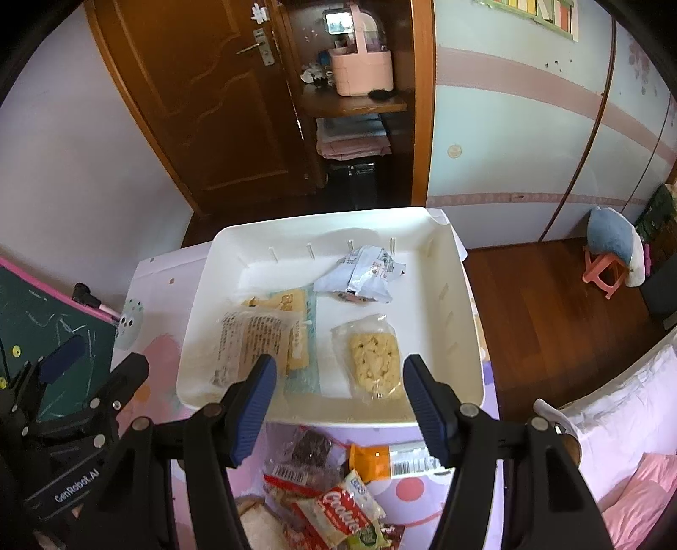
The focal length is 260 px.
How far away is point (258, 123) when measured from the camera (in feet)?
3.352

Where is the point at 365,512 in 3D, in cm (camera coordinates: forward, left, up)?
(19.1, -2.7, -22.5)

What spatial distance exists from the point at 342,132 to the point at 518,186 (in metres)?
0.729

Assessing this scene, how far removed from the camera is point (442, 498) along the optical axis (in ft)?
0.682

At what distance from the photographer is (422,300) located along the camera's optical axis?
1.088 ft

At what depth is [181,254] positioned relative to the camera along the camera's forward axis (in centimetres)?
45.4

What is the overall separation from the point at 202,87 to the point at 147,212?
27.29 inches

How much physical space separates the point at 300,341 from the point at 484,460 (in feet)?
0.879

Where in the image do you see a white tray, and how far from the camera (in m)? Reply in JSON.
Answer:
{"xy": [459, 305], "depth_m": 0.255}

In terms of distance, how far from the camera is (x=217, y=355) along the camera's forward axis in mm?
264

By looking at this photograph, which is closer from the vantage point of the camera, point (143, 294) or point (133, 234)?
point (143, 294)

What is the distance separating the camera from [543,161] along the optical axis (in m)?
0.644

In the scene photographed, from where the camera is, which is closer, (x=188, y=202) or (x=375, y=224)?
(x=375, y=224)

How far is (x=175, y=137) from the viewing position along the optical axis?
1.002 meters

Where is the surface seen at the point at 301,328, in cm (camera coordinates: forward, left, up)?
(31.0, 4.6, -4.6)

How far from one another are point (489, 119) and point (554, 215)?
71.1cm

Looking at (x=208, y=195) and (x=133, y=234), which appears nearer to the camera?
(x=133, y=234)

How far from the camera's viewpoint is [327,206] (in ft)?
4.520
